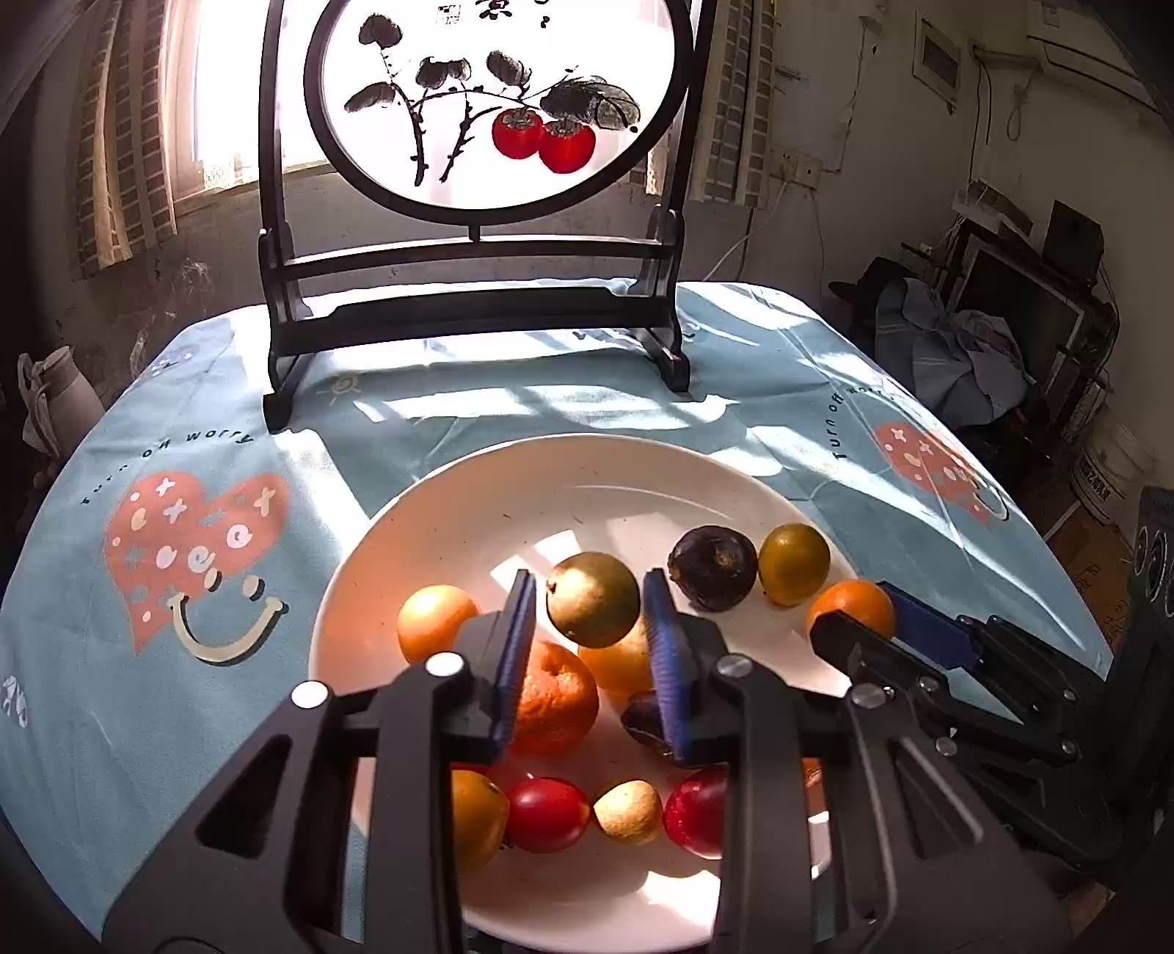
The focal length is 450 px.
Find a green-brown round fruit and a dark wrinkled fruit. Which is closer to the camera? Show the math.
Green-brown round fruit: at (593, 599), depth ≈ 12.0 cm
Dark wrinkled fruit: at (712, 567), depth ≈ 20.8 cm
Depths: 12.0 < 20.8
Closer to the camera: green-brown round fruit
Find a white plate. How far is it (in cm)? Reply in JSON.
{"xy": [456, 514], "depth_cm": 23.0}
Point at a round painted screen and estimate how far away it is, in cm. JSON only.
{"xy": [483, 147], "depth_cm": 27.9}
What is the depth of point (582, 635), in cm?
12.1
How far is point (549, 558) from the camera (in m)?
0.230
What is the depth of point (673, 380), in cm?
38.7
